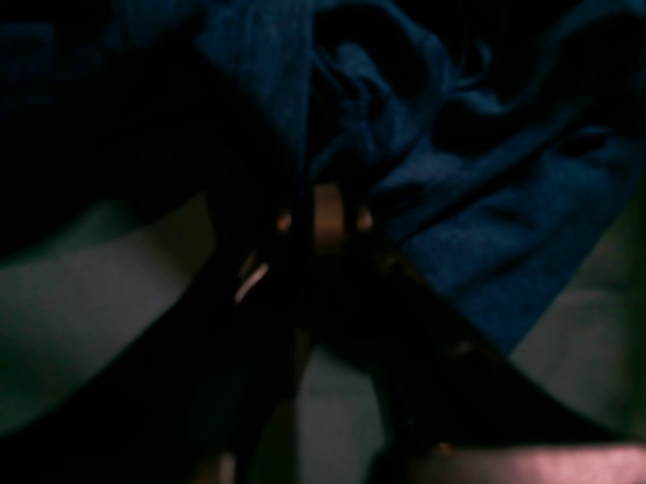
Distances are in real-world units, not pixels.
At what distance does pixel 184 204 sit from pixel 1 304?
58 millimetres

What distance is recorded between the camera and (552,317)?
124mm

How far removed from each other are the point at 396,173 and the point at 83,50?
97 millimetres

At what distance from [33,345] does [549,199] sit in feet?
0.54

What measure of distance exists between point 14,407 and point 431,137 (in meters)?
0.15

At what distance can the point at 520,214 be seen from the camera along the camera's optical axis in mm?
120

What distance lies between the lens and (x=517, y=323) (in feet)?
0.39

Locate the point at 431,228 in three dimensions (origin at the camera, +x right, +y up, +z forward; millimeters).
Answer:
(34, 4, 115)

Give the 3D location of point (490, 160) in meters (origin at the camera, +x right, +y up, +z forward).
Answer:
(0.055, 0.027, 0.120)

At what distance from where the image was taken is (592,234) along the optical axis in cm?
12.8

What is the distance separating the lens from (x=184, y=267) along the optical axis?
106 mm

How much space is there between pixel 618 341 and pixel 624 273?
24 mm

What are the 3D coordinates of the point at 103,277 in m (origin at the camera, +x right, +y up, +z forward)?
(-0.063, -0.010, 0.104)

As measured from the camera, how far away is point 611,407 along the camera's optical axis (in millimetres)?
123

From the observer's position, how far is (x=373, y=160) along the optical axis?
4.37 inches

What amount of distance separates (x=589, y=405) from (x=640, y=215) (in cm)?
7.2

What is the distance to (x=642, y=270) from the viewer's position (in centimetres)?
13.3

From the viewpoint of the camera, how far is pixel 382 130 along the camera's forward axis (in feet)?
0.37
